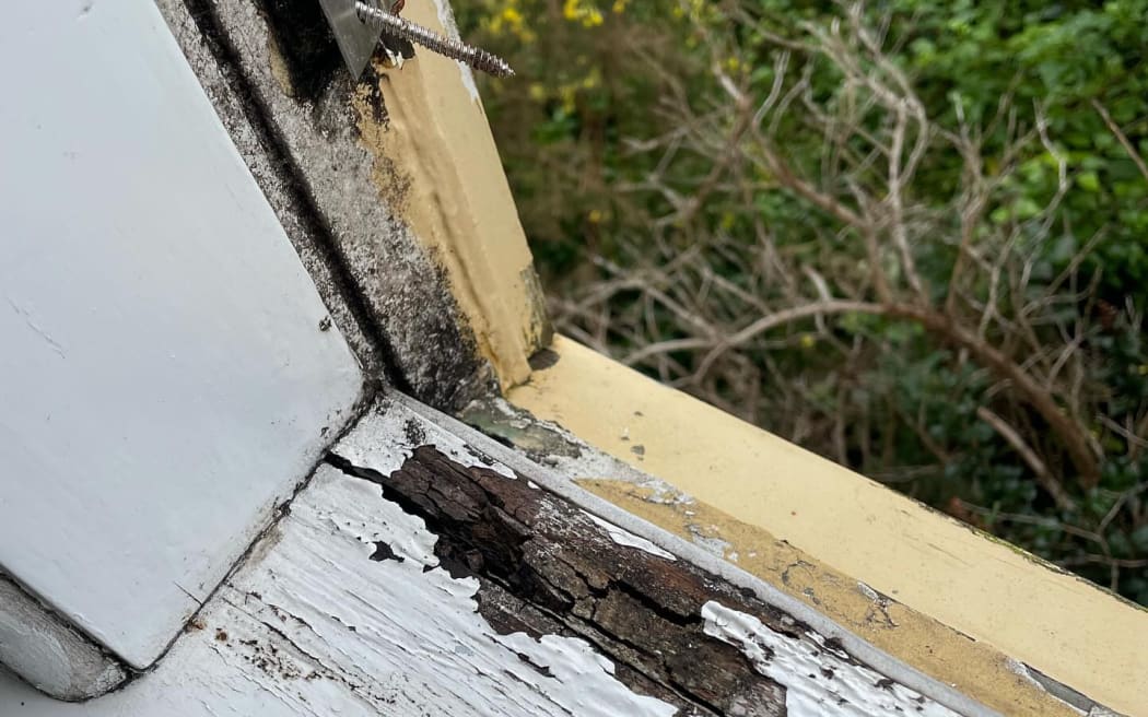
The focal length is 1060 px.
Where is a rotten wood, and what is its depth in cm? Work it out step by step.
Pixel: (586, 586)
Opposite edges: (328, 458), (843, 701)
Span in pixels = sqrt((843 - 328)^2 + (701 - 458)^2) = 569 px
True span ≈ 14.0 cm
Depth = focal length * true span / span in pixels = 1060 * 14.0 / 569 = 26.1 cm
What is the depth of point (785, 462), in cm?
34.3
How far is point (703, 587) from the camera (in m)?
0.261
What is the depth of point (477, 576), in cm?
26.6
